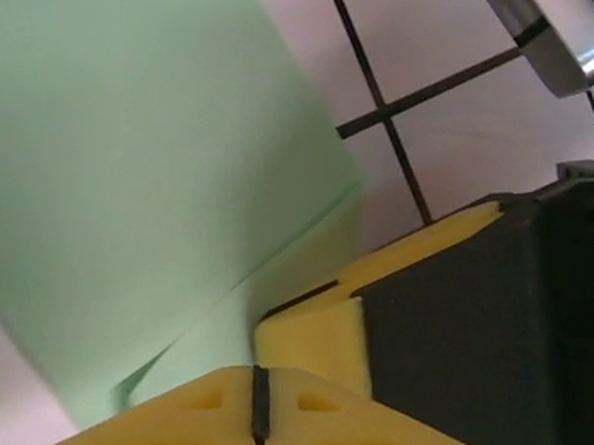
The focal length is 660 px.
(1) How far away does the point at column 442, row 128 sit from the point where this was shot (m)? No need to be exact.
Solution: around 0.21 m
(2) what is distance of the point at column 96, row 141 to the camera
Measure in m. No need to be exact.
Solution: around 0.14 m
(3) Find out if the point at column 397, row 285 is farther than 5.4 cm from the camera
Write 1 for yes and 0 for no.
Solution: 1
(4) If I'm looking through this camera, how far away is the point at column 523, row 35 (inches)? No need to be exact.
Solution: around 5 in
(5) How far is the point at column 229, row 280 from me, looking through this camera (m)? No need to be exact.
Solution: around 0.16 m
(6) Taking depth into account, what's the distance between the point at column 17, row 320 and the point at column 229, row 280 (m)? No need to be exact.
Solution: around 0.05 m
